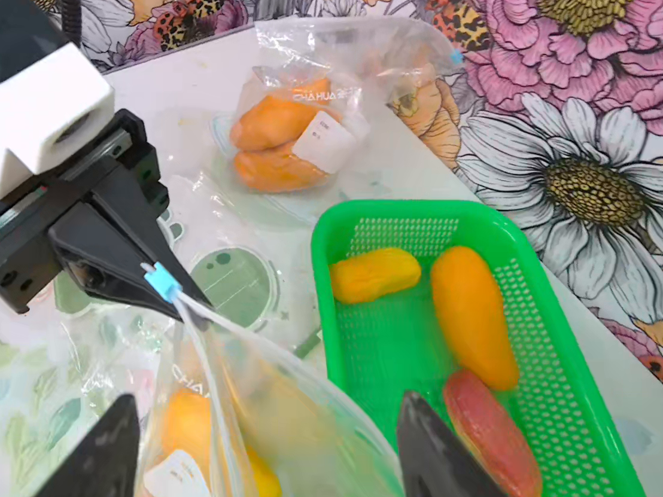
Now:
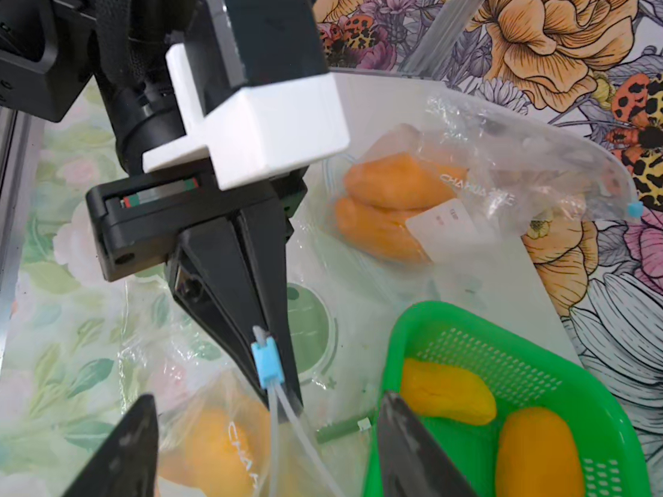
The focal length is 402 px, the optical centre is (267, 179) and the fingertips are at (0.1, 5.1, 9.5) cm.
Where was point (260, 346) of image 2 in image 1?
[151, 273]
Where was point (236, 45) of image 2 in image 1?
out of view
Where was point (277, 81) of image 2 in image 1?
[23, 68]
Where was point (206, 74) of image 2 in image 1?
out of view
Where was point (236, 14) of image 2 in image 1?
out of view
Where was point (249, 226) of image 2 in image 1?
[105, 199]
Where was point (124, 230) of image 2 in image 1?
out of view
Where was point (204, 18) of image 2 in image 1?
out of view
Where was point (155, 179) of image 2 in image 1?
[6, 203]
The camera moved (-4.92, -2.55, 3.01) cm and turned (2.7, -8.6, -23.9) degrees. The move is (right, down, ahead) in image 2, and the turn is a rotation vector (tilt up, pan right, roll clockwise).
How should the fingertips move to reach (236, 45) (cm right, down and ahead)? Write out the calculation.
In image 1: out of view, so can't triangulate
Estimated depth ≈ 9.6 cm
Right of the camera ≈ -0.8 cm
Down from the camera ≈ -3.0 cm
From the fingertips = (right, down, depth) − fingertips = (-0.8, -3.0, 9.6) − (0.1, 5.1, 9.5) = (-0.9, -8.1, 0.1) cm
Between the fingers? no
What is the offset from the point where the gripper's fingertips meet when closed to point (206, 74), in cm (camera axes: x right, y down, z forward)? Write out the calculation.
In image 1: out of view, so can't triangulate
Estimated depth ≈ 10.9 cm
Right of the camera ≈ -1.7 cm
Down from the camera ≈ -2.7 cm
From the fingertips = (right, down, depth) − fingertips = (-1.7, -2.7, 10.9) − (0.1, 5.1, 9.5) = (-1.8, -7.8, 1.4) cm
Between the fingers? no
